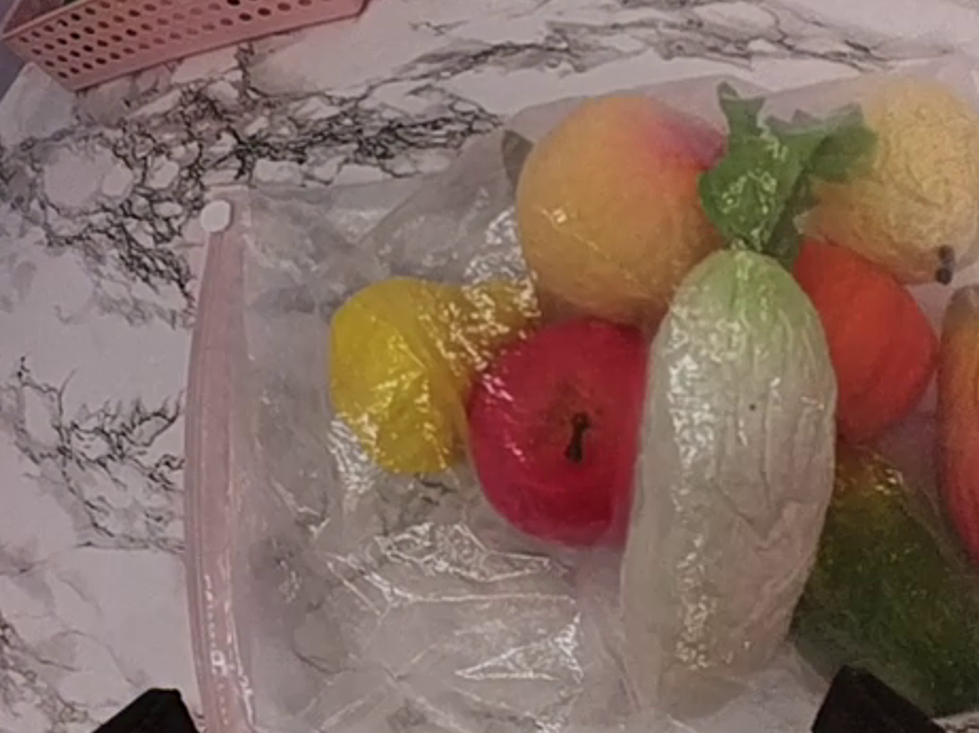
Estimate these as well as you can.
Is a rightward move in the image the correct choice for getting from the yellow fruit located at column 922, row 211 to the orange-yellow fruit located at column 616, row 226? no
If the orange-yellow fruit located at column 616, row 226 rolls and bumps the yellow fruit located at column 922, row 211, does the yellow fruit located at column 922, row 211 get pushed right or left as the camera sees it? right
